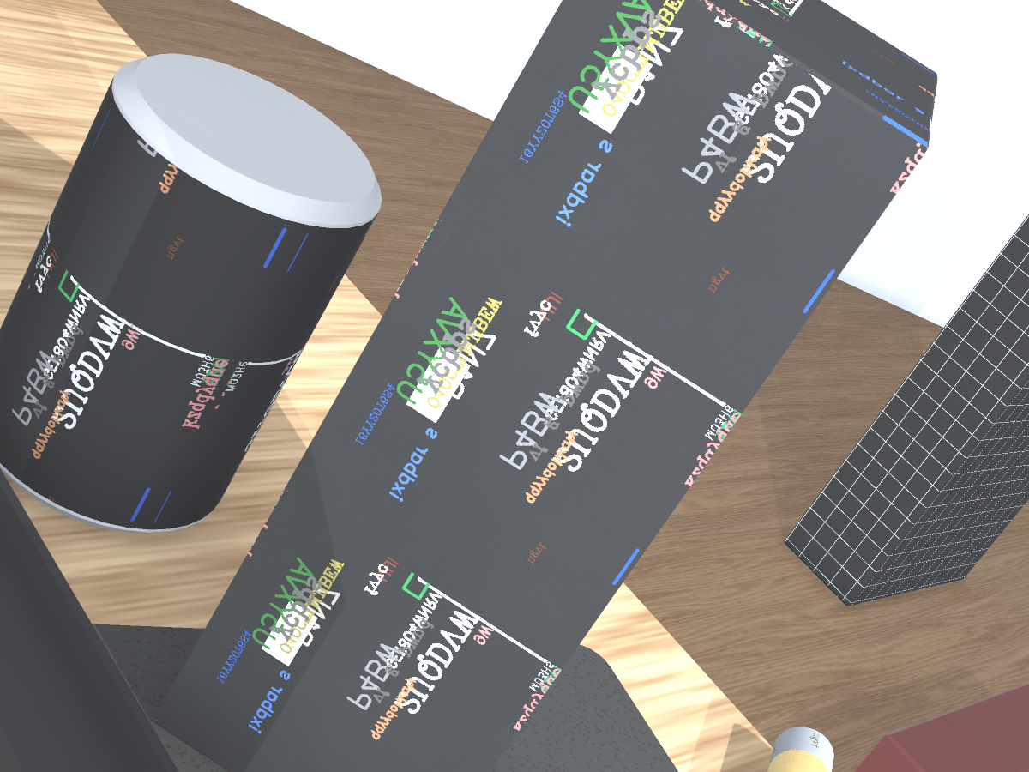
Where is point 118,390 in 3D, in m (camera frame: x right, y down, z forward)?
(-0.099, 0.001, 0.421)

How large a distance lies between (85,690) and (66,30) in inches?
15.47

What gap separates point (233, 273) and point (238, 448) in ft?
0.208

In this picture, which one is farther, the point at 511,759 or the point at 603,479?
the point at 511,759

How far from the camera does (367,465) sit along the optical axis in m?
0.356

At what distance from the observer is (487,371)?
34.2cm

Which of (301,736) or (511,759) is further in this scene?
(511,759)

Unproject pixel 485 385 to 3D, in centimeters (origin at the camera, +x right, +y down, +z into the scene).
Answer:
(-0.6, 0.0, 34.3)

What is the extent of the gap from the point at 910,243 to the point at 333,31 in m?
1.553

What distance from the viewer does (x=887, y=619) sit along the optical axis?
2.825 metres

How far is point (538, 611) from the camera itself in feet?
1.174

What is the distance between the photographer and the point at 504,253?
332mm

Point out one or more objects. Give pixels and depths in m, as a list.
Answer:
- can (174,292): 0.408 m

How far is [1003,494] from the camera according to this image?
291.3 centimetres

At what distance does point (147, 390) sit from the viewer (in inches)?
16.59

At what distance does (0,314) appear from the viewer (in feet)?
1.658

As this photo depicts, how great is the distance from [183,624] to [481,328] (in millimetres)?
142

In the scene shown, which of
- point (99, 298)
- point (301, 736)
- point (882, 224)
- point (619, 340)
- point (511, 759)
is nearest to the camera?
point (619, 340)
